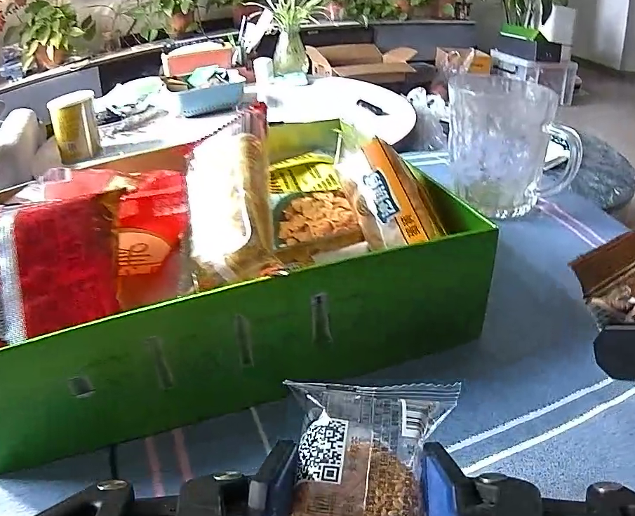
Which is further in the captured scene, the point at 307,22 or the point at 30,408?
the point at 307,22

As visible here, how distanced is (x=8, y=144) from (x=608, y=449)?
877mm

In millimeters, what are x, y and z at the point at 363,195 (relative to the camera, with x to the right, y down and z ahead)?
(23, -32, 269)

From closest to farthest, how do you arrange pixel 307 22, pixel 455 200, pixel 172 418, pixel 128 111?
1. pixel 172 418
2. pixel 455 200
3. pixel 128 111
4. pixel 307 22

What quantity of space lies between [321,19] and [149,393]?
2.555 meters

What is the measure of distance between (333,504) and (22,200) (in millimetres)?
221

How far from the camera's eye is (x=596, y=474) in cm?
19.1

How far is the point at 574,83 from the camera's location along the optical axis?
2652 millimetres

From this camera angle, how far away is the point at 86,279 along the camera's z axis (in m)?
0.219

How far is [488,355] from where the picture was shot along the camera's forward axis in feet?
0.861

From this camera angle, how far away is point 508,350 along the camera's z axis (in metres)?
0.264

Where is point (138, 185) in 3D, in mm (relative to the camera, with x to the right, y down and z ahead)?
(-99, -42, 280)

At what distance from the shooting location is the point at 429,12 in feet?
8.435

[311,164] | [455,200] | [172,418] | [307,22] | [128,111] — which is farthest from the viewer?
[307,22]

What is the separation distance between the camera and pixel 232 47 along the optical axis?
1.242 meters

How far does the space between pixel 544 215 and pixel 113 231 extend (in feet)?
1.059

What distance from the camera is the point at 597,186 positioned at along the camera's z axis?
0.912 metres

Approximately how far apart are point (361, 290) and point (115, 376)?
0.371 ft

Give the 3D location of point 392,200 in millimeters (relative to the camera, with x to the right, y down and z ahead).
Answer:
(37, -29, 260)

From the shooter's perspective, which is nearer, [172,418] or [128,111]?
[172,418]

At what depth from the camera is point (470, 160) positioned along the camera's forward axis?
0.381 metres

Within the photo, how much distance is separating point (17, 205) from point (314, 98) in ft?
2.999

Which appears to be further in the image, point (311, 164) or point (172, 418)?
point (311, 164)
